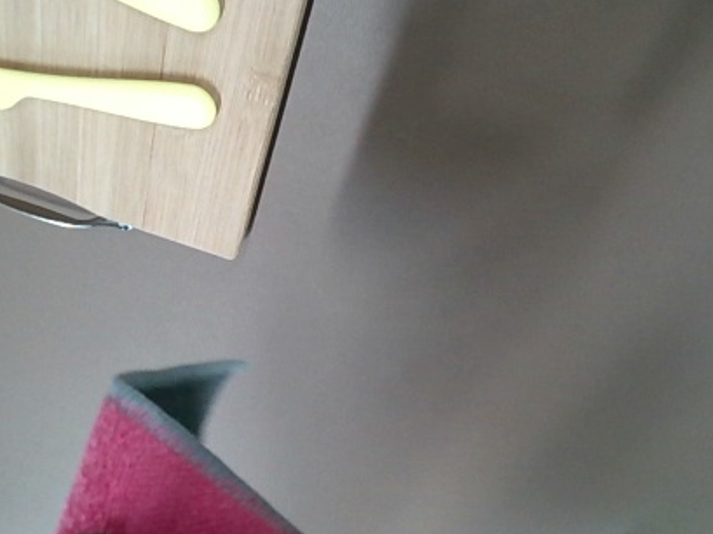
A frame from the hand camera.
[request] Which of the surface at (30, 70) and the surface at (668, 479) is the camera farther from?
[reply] The surface at (668, 479) is deeper.
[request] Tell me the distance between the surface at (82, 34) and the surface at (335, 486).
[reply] I get 37.1 centimeters.
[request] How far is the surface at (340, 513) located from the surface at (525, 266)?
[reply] 29.6 centimeters or so.
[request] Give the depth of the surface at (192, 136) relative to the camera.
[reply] Maybe 33.7 centimeters.
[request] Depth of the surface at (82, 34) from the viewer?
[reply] Somewhere near 31.0 centimeters.
